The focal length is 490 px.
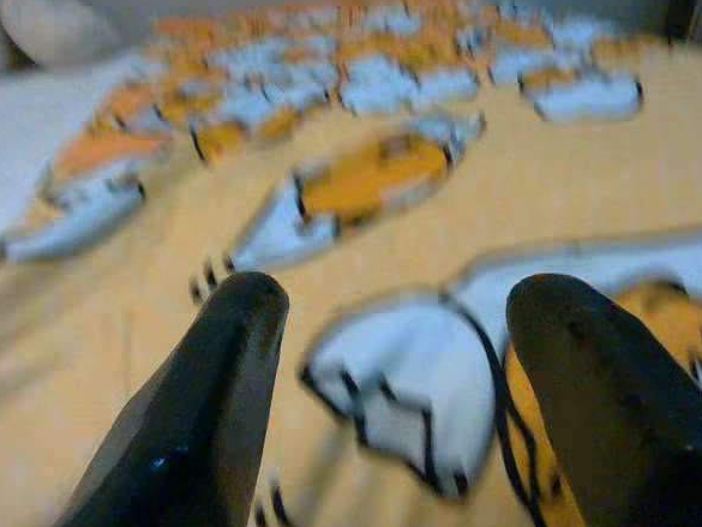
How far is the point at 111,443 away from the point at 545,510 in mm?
207

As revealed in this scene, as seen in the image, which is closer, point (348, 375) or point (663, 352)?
point (663, 352)

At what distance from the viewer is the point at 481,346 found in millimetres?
271

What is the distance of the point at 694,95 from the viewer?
471mm

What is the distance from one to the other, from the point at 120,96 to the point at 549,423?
876mm

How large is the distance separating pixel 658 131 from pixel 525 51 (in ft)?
0.99

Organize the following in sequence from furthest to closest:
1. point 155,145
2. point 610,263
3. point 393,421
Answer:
point 155,145 → point 610,263 → point 393,421

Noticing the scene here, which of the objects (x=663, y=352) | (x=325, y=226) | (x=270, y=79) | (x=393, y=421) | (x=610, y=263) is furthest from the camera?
(x=270, y=79)

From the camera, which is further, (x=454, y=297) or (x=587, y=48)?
(x=587, y=48)

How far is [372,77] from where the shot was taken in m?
0.68

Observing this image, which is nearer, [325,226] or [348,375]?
[348,375]

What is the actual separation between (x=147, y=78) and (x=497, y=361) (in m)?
0.85

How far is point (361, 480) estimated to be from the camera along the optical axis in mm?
237

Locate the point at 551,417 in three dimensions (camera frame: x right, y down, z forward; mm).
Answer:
(37, 28, 90)

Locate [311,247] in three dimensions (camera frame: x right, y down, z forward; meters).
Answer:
(-0.029, -0.011, 0.355)

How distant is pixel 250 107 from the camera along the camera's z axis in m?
0.65

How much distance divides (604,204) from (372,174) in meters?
0.19

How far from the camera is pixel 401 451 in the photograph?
0.24 metres

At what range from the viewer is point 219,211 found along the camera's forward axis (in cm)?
40.9

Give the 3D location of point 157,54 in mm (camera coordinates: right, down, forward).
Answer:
(-404, -437, 1019)

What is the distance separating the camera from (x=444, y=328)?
282 millimetres

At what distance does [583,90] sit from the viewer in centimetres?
51.7

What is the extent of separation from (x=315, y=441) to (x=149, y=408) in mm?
195
